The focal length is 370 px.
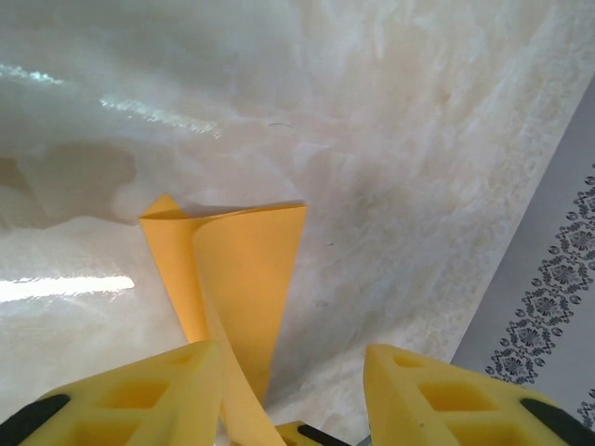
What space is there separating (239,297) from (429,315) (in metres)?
0.299

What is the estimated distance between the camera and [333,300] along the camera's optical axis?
0.241 metres

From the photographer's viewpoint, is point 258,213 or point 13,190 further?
point 258,213

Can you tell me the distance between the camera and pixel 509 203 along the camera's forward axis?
0.448 m

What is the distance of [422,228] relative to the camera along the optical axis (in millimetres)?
293

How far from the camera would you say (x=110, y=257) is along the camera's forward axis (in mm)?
123

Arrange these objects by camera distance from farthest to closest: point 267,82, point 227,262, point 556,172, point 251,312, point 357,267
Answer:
point 556,172, point 357,267, point 251,312, point 227,262, point 267,82

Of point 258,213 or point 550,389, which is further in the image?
point 550,389

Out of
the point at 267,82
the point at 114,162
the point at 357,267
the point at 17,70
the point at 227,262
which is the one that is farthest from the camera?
the point at 357,267

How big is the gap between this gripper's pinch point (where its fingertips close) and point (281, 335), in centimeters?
12.6

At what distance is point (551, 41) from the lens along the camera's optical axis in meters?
0.325

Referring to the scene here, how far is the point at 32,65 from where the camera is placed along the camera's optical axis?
0.089 meters

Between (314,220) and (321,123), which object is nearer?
(321,123)

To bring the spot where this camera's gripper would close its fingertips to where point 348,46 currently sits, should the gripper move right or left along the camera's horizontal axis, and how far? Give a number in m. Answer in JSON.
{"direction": "right", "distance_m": 0.024}

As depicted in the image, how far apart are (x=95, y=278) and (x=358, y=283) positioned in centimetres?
17.5

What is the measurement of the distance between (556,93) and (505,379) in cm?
48.8

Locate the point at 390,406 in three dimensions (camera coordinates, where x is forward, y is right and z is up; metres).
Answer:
(0.072, 0.020, -0.036)

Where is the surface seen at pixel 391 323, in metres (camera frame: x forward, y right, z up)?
(0.334, 0.092, -0.089)

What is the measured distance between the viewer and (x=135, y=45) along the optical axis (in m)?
0.103

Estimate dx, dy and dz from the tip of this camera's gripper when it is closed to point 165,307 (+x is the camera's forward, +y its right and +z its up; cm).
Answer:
(5.5, -5.2, 0.1)

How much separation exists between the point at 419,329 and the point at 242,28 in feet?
1.207

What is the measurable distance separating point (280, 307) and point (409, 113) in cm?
13.4

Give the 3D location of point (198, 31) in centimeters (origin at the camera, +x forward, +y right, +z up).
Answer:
(11.3, -2.9, 6.1)

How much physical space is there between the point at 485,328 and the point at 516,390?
0.682 metres

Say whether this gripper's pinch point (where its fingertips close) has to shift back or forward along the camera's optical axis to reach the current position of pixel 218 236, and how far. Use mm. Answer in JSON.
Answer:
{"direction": "forward", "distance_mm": 57}

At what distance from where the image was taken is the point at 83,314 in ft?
0.411

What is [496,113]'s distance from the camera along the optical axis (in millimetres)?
306
